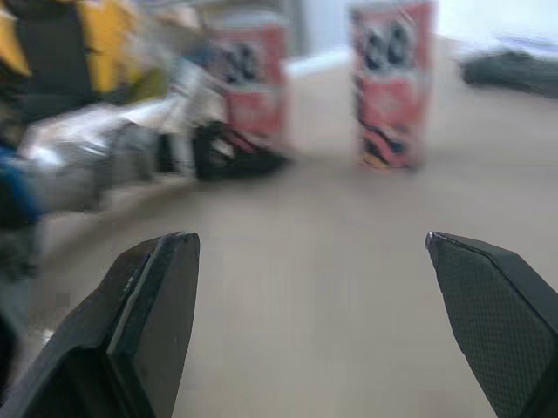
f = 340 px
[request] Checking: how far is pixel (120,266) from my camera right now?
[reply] 70 mm
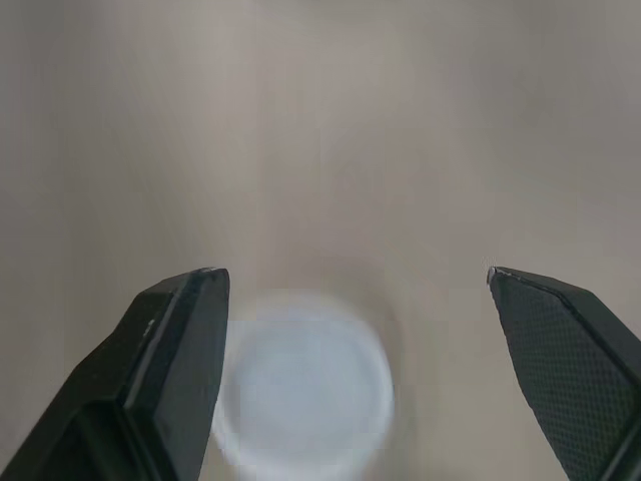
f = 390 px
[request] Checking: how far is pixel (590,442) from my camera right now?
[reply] 65 mm
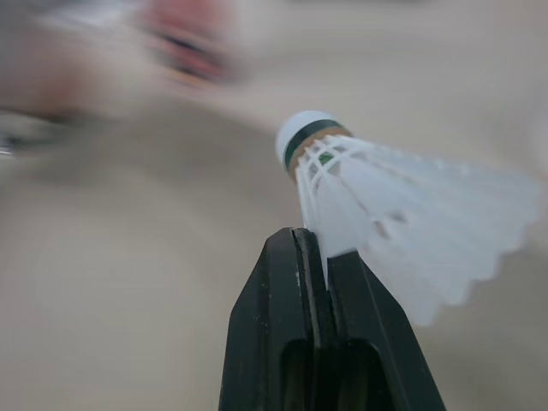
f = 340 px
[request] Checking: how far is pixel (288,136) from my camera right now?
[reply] 115 mm
